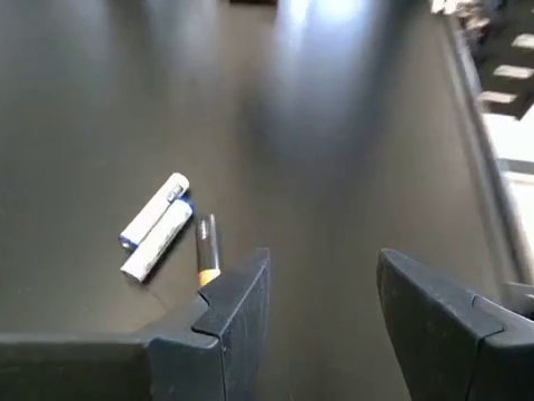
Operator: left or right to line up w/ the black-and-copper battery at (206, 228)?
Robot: left
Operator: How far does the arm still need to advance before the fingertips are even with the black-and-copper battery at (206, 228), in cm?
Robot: 5.6
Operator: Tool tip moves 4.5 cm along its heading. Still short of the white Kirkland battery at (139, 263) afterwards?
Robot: no
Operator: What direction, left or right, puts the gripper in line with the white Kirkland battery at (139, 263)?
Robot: left
